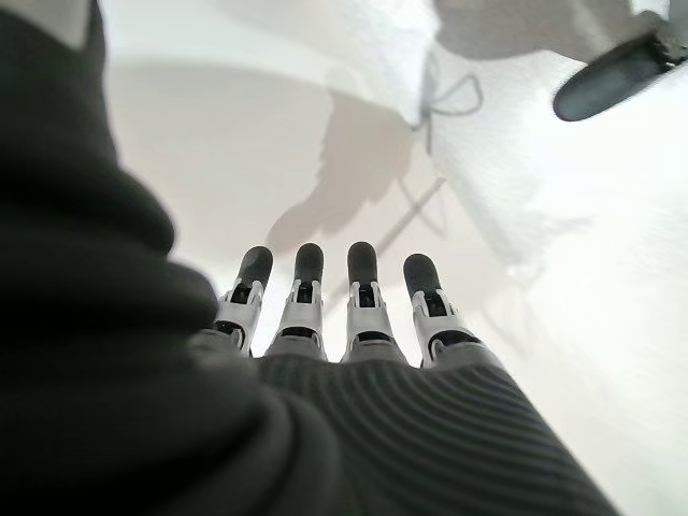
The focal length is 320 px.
Is the point at (381, 46) located more distant from the camera compared to the point at (645, 117)?
yep
Any idea how far the point at (381, 46) is from the point at (645, 117), in centimeters? Roughly is fine.
34 centimetres
Please verify whether the lens is less than 84 centimetres from the point at (572, 143).
yep
Is the point at (330, 59) further away from the camera than the point at (549, 155)?
nope
